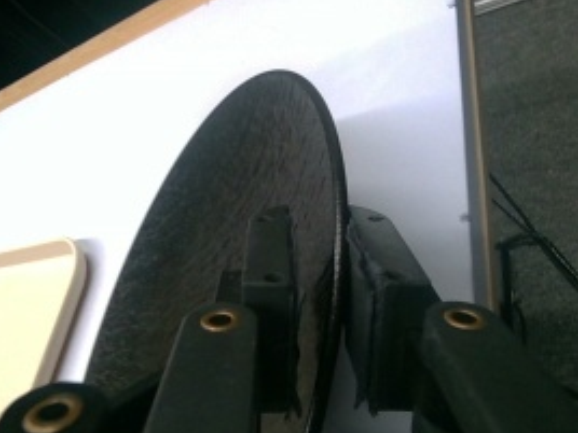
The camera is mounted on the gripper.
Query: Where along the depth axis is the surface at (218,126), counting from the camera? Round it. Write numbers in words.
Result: Twenty-one centimetres
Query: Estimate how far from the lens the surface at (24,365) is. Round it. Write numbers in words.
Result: Twenty-eight centimetres
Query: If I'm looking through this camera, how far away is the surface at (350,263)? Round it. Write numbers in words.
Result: Nine centimetres
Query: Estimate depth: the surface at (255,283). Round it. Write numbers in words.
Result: Eight centimetres
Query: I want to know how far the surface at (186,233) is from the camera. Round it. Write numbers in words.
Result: Twenty-two centimetres
